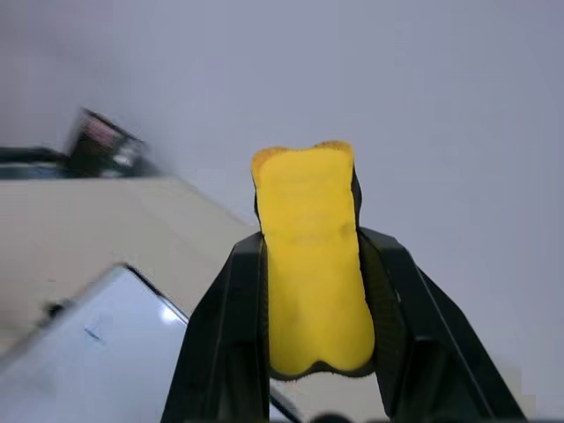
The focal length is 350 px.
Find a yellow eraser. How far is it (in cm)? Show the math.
Pixel: (313, 265)
Opposite edges: (303, 149), (324, 365)
Span in pixels = √((324 - 303)² + (365 - 149)²) = 217 px
Physical span ≈ 5.7 cm
Depth = focal length · physical span / span in pixels = 350 · 5.7 / 217 = 9.2 cm
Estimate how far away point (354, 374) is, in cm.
7.9
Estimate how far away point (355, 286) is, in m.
0.084
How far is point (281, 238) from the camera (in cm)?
8.9
